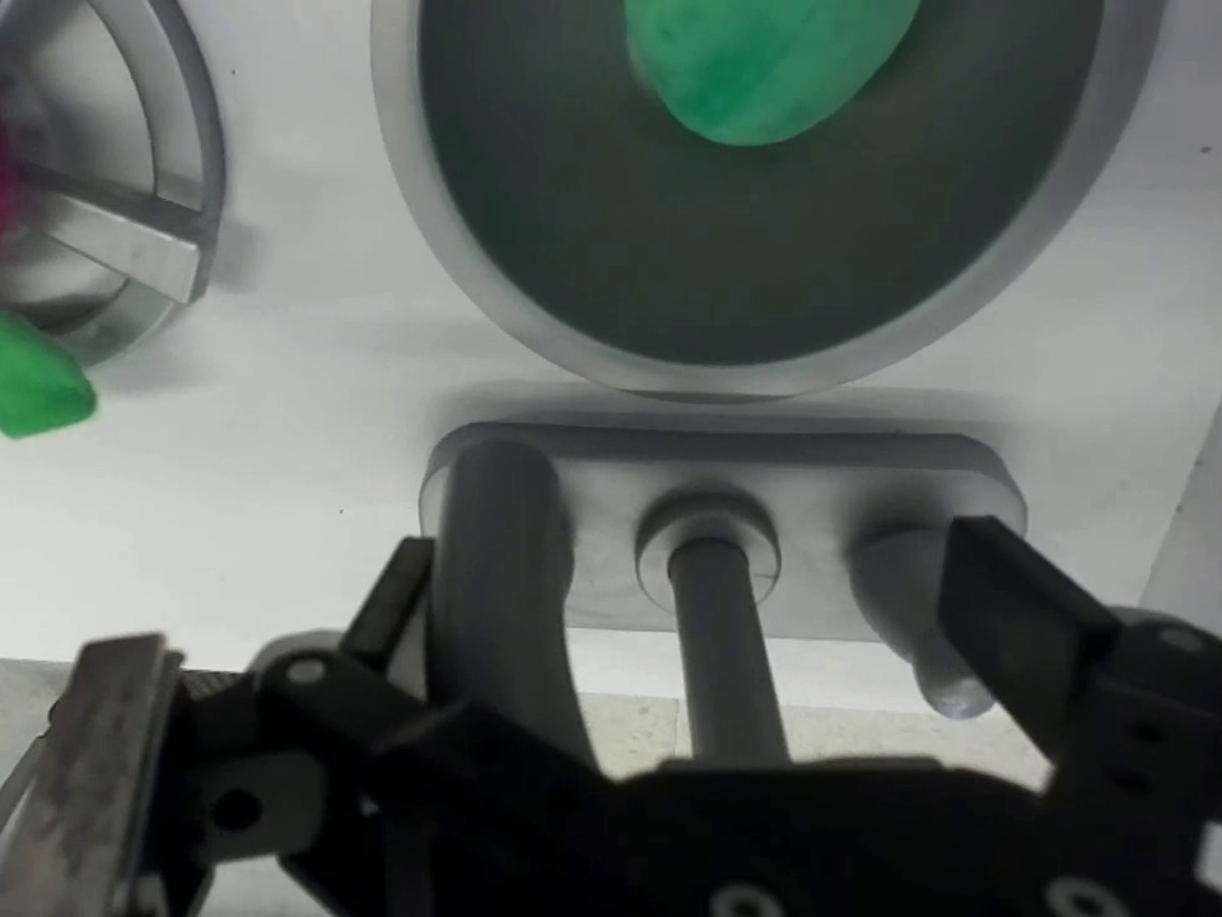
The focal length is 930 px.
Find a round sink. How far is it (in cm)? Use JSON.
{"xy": [730, 326], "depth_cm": 23.3}
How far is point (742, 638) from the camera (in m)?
0.213
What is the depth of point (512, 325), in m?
0.241
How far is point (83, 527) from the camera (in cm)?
29.4
